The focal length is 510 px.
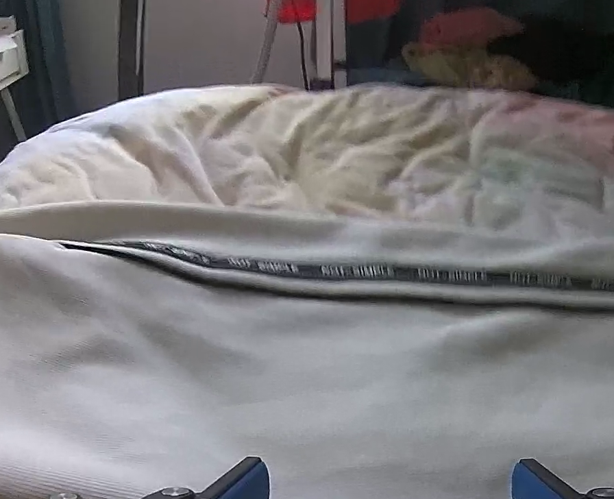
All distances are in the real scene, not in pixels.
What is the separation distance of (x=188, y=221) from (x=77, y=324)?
0.118 m

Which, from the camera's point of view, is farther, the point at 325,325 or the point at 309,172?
the point at 309,172

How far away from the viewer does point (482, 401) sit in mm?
217

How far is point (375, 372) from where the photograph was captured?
23.9 cm

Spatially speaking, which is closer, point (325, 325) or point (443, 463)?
point (443, 463)

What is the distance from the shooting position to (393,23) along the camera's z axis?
1.482 metres

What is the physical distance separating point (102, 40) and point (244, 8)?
1.828 feet

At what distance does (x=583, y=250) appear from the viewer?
0.289 metres

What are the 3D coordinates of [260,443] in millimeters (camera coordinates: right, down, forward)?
(-21, 80, 204)

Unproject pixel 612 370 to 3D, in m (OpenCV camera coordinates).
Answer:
(0.157, 0.059, 0.224)

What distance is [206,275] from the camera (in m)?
0.291

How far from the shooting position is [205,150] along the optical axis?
1.565 ft

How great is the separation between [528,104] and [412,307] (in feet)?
1.330

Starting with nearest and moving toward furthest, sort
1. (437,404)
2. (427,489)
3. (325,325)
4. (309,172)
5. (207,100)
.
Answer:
(427,489) < (437,404) < (325,325) < (309,172) < (207,100)

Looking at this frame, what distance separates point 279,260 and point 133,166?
22.5cm

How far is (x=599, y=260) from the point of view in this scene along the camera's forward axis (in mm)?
282

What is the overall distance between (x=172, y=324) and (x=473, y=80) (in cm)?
116.0

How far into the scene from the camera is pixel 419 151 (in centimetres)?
47.9

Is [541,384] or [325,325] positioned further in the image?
[325,325]

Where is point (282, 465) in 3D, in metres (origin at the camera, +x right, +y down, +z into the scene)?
(-0.012, 0.086, 0.194)

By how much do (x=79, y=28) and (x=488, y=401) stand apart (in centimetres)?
198.9

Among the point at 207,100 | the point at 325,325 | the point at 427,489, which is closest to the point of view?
the point at 427,489

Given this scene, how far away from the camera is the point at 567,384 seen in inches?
8.66
